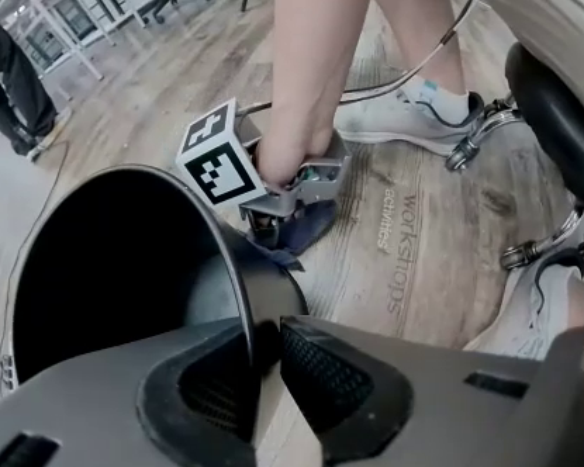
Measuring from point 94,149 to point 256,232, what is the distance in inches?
29.28

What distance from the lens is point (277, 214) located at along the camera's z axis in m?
0.215

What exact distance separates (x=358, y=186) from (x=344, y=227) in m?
0.081

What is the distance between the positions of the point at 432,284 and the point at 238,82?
648 millimetres

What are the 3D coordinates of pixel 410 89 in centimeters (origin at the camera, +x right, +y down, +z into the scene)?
(19.6, -22.6, 27.8)

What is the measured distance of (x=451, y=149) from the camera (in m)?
0.333

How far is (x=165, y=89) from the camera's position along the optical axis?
0.550 m

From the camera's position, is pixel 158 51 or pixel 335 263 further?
pixel 158 51

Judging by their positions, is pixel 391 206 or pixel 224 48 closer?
pixel 391 206

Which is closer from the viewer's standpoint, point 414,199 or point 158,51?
point 414,199

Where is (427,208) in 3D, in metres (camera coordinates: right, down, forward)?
(0.234, -0.039, 0.338)

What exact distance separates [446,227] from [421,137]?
0.167 meters

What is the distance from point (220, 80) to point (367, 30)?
52.6 centimetres

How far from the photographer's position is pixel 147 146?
471 mm

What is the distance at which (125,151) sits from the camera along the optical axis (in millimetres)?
484

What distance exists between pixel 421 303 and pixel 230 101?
0.371 metres

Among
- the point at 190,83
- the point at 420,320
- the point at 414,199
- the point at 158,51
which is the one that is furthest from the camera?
the point at 158,51

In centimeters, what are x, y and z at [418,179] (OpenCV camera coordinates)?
(23.2, -9.4, 35.4)

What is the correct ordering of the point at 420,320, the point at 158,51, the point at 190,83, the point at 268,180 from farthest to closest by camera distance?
the point at 158,51 → the point at 190,83 → the point at 420,320 → the point at 268,180

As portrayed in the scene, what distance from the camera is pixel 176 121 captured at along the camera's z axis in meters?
0.481

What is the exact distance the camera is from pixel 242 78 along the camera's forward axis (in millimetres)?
497

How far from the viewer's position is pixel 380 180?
36.2 cm

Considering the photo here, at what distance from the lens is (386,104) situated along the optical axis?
1.046ft
